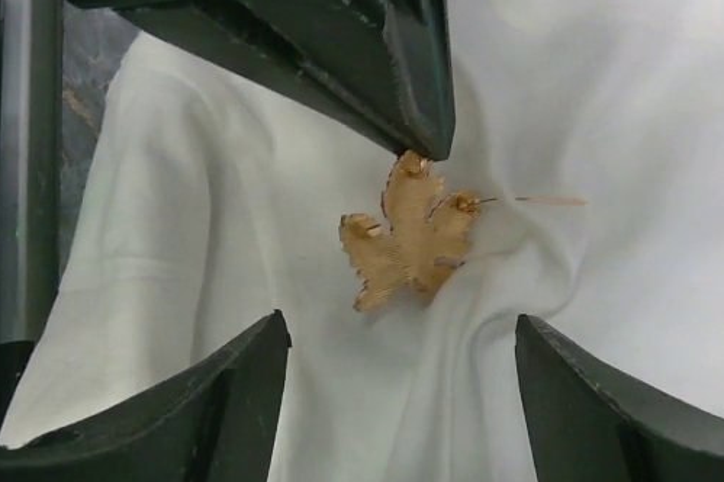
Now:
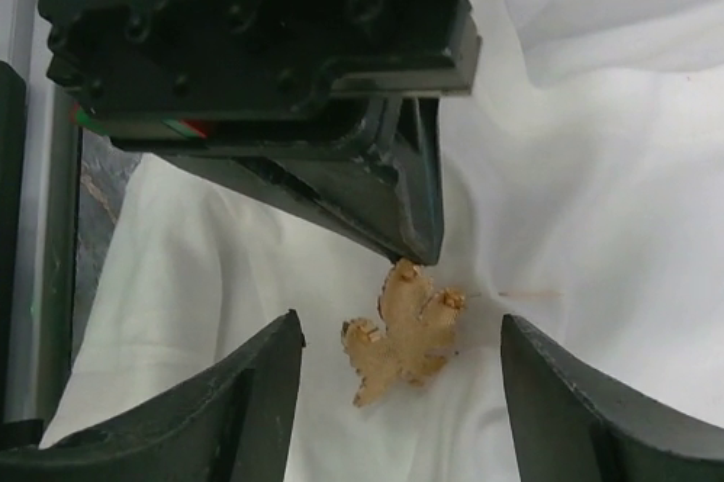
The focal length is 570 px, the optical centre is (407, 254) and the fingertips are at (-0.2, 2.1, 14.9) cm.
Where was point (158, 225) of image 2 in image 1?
[136, 131]
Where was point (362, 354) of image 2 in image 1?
[362, 254]
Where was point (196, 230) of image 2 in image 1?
[178, 135]
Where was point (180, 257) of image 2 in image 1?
[161, 163]
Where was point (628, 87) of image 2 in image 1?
out of view
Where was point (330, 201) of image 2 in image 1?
[315, 64]
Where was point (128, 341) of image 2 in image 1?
[110, 255]
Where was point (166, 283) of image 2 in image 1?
[147, 192]
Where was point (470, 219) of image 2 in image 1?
[483, 121]
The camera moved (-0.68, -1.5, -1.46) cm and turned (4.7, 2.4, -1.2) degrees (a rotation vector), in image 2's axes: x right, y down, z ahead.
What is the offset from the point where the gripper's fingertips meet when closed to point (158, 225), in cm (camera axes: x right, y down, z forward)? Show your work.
Same point in image 1: (136, 131)
Lens distortion: small
Without the rotation = (136, 131) rotated by (-4.7, -2.4, 1.2) degrees = (113, 171)
Shift in y = 171 - 225 = -54 px
Pixels from centre = 171 - 254 = -83 px
Depth = (focal length * move down - pixels from centre * move ahead) / shift = (570 * (-1.5) - (-83) * (-1.46)) / (-54) = (-855 - 121.18) / (-54) = -976.18 / (-54) = 18.1 cm
Right of the camera = (x - centre x) * depth / focal length = (158 - 407) * 18.1 / 570 = -7.9 cm
Down from the camera = (y - centre y) * depth / focal length = (225 - 254) * 18.1 / 570 = -0.9 cm
Offset = (right, down, depth) - fingertips = (-7.9, -0.9, 18.1) - (-0.2, 2.1, 14.9) = (-7.7, -3.0, 3.2) cm
Between the fingers? no
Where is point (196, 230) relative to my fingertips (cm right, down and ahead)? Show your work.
Same point in image 1: (178, 135)
Lens distortion: small
Without the rotation = (178, 135) rotated by (-4.7, -2.4, 1.2) degrees = (155, 176)
Shift in y = 176 - 230 = -54 px
Pixels from centre = 176 - 254 = -78 px
Depth = (focal length * move down - pixels from centre * move ahead) / shift = (570 * (-1.5) - (-78) * (-1.46)) / (-54) = (-855 - 113.88) / (-54) = -968.88 / (-54) = 17.9 cm
Right of the camera = (x - centre x) * depth / focal length = (196 - 407) * 17.9 / 570 = -6.6 cm
Down from the camera = (y - centre y) * depth / focal length = (230 - 254) * 17.9 / 570 = -0.8 cm
Offset = (right, down, depth) - fingertips = (-6.6, -0.8, 17.9) - (-0.2, 2.1, 14.9) = (-6.4, -2.9, 3.0) cm
Between the fingers? no
